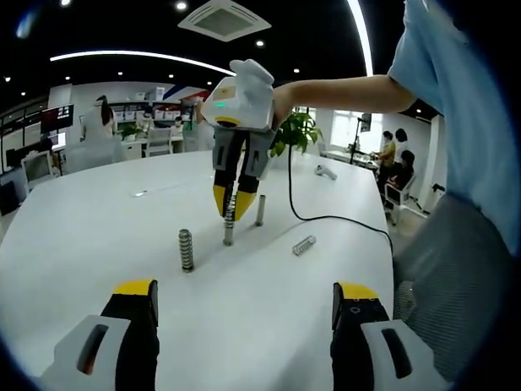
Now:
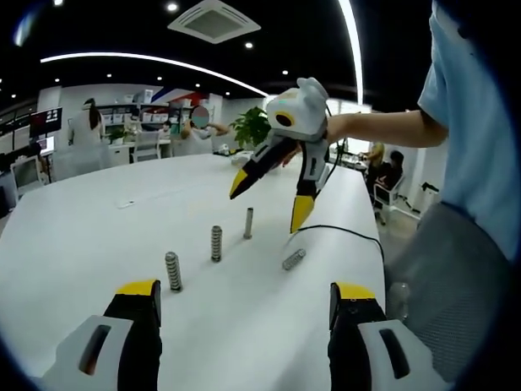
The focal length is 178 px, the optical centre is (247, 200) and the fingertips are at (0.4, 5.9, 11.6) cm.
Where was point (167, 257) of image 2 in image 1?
[181, 234]
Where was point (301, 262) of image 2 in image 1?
[311, 249]
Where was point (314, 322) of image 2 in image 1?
[320, 312]
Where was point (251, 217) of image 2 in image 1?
[263, 204]
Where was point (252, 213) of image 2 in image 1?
[264, 200]
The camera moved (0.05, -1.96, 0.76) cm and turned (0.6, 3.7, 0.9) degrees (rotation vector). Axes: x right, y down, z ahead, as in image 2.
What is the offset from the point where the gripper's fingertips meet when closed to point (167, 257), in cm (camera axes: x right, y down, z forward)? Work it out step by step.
Same point in image 1: (181, 234)
Lens distortion: too large to triangulate
Depth by eye ≈ 17.1 cm
Right of the camera ≈ -8.6 cm
Down from the camera ≈ 6.1 cm
From the fingertips = (right, down, depth) − fingertips = (-8.6, 6.1, 17.1) − (0.4, 5.9, 11.6) = (-9.0, 0.2, 5.5) cm
If I closed now, would that point be between the fingertips? no
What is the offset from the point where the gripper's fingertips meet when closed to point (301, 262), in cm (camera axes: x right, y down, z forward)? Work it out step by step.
Same point in image 1: (311, 249)
Lens distortion: too large to triangulate
Depth by eye ≈ 26.9 cm
Right of the camera ≈ 8.8 cm
Down from the camera ≈ 10.2 cm
From the fingertips = (right, down, depth) − fingertips = (8.8, 10.2, 26.9) − (0.4, 5.9, 11.6) = (8.4, 4.3, 15.3) cm
If I closed now, would that point be between the fingertips? no
